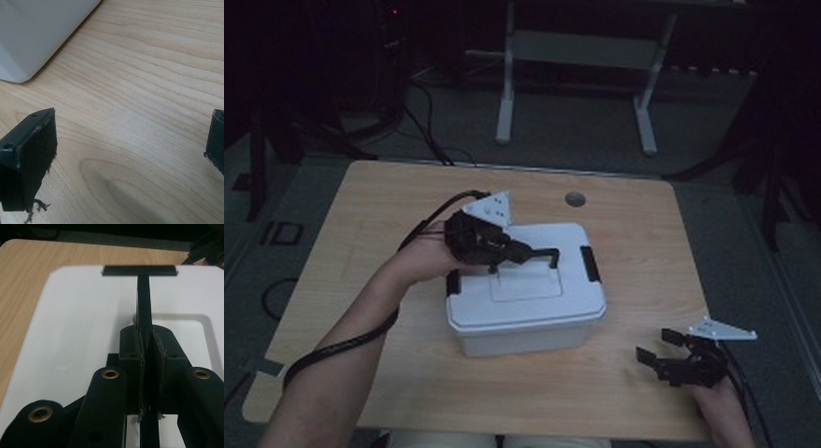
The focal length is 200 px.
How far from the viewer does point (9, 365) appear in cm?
32.7

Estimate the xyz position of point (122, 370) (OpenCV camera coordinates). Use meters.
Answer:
(0.004, 0.013, 0.074)

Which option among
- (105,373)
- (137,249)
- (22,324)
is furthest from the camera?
(137,249)

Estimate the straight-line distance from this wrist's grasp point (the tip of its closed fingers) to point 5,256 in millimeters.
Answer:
501

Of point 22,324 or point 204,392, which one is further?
point 22,324

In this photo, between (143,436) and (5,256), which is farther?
(5,256)

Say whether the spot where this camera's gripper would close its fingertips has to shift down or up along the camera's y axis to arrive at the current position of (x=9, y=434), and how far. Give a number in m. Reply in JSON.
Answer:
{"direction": "down", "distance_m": 0.018}

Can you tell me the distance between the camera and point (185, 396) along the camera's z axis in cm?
6.8

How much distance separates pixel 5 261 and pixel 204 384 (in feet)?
1.733

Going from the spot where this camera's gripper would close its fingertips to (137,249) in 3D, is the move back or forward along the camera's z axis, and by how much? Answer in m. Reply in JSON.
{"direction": "forward", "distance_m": 0.345}

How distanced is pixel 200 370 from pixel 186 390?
0.035ft

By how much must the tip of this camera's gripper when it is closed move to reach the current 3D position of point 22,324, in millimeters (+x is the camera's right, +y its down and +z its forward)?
(-176, -27, 258)

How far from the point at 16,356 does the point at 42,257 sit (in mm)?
252

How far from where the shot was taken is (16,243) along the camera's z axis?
1.682 ft

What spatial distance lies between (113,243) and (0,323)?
3.930 ft

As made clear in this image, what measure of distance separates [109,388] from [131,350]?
23mm

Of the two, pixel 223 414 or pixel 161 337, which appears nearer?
pixel 223 414

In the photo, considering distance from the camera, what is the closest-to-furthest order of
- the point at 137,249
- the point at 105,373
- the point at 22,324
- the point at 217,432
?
the point at 217,432, the point at 105,373, the point at 22,324, the point at 137,249

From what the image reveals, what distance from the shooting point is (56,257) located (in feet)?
1.528

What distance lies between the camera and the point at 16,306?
1.295 ft

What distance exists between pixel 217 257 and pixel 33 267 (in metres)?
0.375

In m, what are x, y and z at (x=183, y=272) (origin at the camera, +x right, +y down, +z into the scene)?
(0.078, -0.069, 0.216)

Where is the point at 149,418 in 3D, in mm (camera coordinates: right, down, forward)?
(16, 34, 83)

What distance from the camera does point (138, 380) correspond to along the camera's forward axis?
79 mm

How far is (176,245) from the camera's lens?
130.6 centimetres

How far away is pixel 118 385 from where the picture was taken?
0.220ft

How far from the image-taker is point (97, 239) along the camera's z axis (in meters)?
1.425
